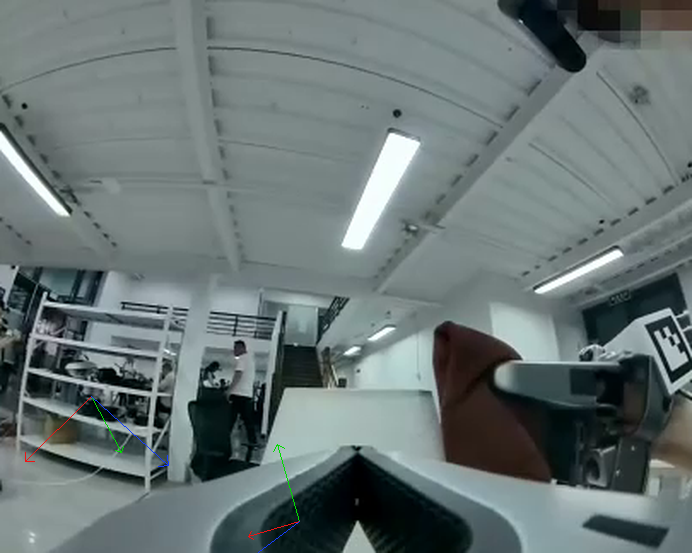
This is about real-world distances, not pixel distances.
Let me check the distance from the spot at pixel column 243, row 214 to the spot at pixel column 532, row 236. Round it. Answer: Somewhere around 3.2 m.
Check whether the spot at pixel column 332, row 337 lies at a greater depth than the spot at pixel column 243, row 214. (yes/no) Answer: Yes
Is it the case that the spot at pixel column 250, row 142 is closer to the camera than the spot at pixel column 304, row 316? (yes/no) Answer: Yes
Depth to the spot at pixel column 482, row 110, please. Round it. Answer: About 1.6 m.
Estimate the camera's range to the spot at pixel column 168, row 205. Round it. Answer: Its depth is about 2.5 m.
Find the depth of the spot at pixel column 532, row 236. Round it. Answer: Depth: 2.6 m.
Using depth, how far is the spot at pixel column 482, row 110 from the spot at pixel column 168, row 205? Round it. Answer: My estimate is 3.0 m.
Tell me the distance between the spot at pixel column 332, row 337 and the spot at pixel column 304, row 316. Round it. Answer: My estimate is 1.0 m.
